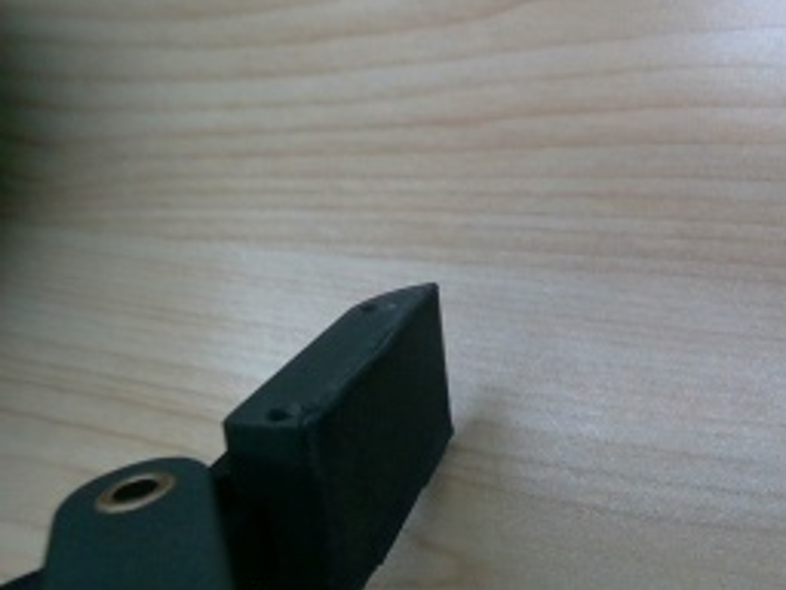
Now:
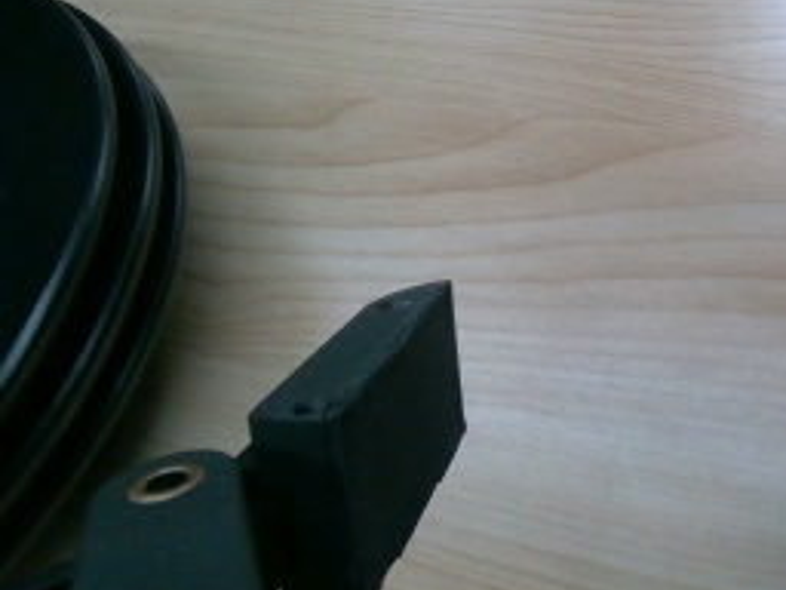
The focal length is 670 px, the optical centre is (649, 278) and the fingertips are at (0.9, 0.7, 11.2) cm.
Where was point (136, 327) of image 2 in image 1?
out of view
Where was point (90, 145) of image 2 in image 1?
out of view
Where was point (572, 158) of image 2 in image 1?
out of view
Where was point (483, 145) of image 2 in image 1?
out of view
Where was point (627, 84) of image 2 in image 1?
out of view
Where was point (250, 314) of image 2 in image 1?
[90, 177]
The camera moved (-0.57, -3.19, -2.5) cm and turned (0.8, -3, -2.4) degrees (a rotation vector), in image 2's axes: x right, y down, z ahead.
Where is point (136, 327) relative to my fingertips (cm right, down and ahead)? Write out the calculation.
Same point in image 1: out of view, so can't triangulate
Estimated depth ≈ 13.1 cm
Right of the camera ≈ -10.2 cm
Down from the camera ≈ 1.0 cm
From the fingertips = (right, down, depth) − fingertips = (-10.2, 1.0, 13.1) − (0.9, 0.7, 11.2) = (-11.1, 0.3, 1.9) cm
Would closing now pinch that exact spot? no
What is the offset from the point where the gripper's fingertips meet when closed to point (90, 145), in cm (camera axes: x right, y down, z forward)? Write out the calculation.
Same point in image 1: out of view, so can't triangulate
Estimated depth ≈ 13.2 cm
Right of the camera = (x − centre x) × depth / focal length = (90 − 649) × 13.2 / 670 = -11.0 cm
Down from the camera = (y − centre y) × depth / focal length = (145 − 278) × 13.2 / 670 = -2.6 cm
From the fingertips = (right, down, depth) − fingertips = (-11.0, -2.6, 13.2) − (0.9, 0.7, 11.2) = (-11.9, -3.3, 2.0) cm
Would closing now pinch that exact spot? no
